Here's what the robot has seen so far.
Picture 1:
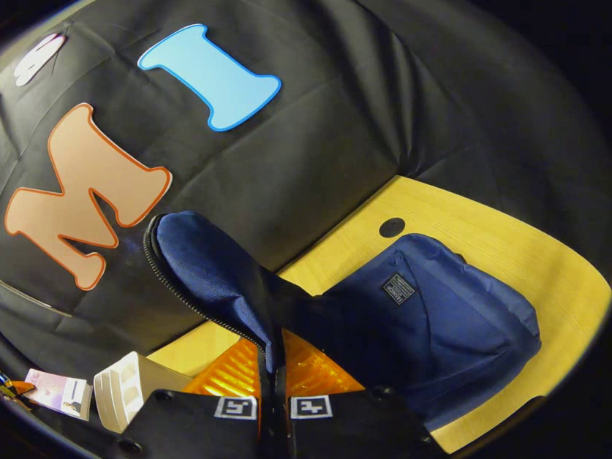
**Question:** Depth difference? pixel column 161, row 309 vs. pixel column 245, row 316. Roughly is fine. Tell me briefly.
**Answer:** Roughly 35 centimetres farther from the camera.

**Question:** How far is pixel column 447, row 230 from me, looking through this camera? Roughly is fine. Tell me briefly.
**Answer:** 35 centimetres, roughly.

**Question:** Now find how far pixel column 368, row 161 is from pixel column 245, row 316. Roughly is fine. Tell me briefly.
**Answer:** Best guess: 49 centimetres.

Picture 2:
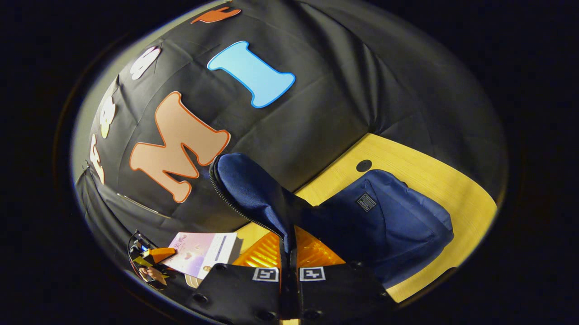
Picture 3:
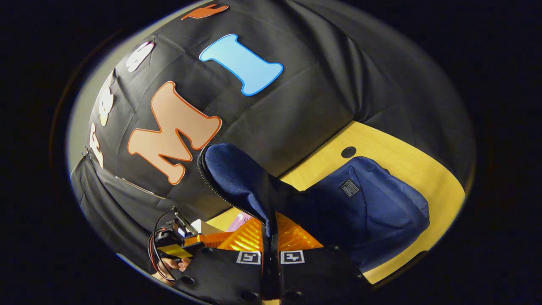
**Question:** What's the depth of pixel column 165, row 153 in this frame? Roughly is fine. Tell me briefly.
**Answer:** 40 centimetres.

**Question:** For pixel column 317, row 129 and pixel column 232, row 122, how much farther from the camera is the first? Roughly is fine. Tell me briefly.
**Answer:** Estimated 6 centimetres.

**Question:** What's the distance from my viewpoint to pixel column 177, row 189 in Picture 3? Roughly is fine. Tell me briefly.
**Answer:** Around 49 centimetres.

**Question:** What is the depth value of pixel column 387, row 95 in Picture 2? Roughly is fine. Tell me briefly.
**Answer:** 42 centimetres, roughly.

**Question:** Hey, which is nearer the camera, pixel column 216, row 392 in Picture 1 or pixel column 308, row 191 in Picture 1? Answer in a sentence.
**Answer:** That would be pixel column 216, row 392 in Picture 1.

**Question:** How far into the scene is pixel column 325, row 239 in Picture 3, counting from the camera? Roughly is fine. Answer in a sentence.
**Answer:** The camera is 20 centimetres from pixel column 325, row 239 in Picture 3.

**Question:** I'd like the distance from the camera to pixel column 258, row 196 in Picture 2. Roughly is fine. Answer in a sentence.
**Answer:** It's roughly 11 centimetres from the lens.

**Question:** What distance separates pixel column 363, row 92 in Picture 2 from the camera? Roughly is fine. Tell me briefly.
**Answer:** 42 centimetres or so.

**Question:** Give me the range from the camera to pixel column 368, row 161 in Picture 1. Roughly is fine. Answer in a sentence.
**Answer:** Its depth is about 50 centimetres.

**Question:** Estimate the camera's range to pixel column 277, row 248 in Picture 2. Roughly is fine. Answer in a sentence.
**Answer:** It's 9 centimetres away.

